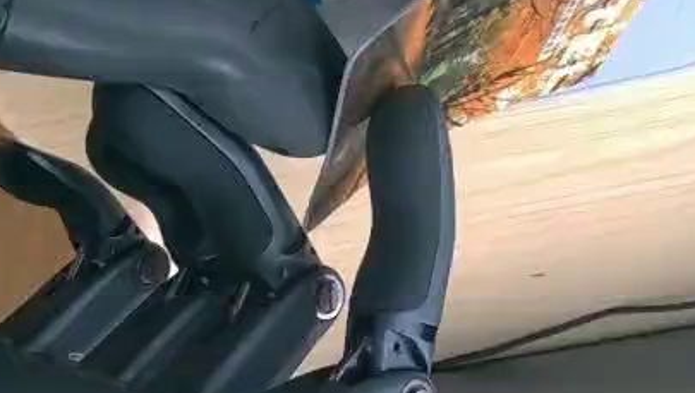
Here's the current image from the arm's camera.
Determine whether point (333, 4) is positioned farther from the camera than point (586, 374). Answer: No.
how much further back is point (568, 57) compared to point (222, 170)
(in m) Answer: 0.047
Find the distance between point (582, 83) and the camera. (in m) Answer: 0.184
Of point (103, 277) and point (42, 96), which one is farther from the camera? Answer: point (42, 96)
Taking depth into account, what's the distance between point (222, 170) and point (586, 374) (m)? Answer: 0.387
